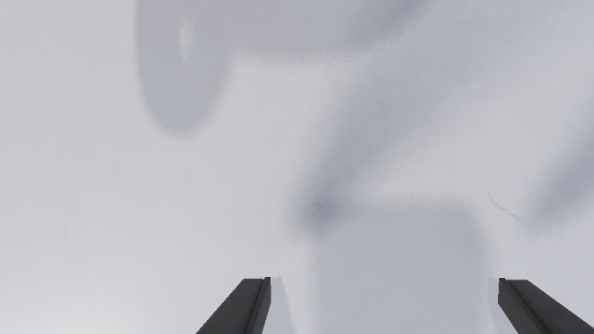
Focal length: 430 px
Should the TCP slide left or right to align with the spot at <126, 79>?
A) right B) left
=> B) left
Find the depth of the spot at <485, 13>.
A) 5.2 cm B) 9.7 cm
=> B) 9.7 cm
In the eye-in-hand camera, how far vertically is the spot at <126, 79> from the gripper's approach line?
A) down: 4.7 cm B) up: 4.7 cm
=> B) up: 4.7 cm
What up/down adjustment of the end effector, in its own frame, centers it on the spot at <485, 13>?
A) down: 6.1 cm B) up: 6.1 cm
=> B) up: 6.1 cm
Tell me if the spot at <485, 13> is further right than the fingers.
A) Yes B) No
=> A) Yes
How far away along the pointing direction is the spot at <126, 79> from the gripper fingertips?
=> 0.7 cm.
